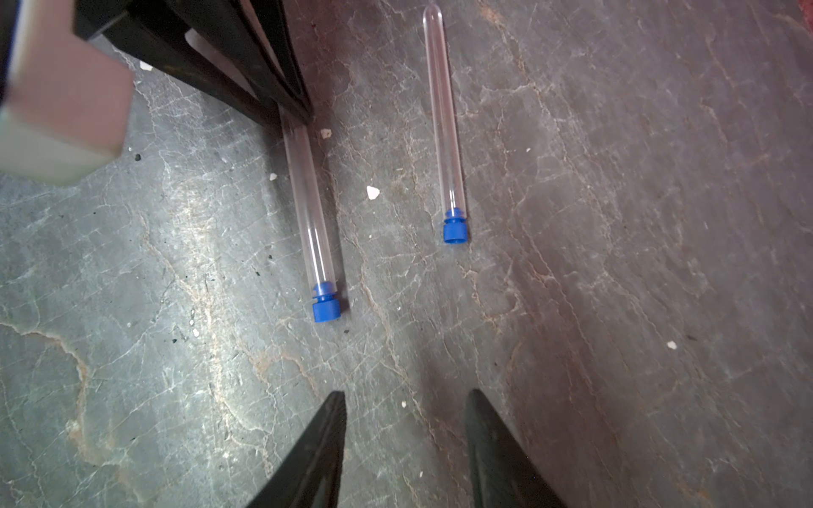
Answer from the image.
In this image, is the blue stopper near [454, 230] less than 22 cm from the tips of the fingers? yes
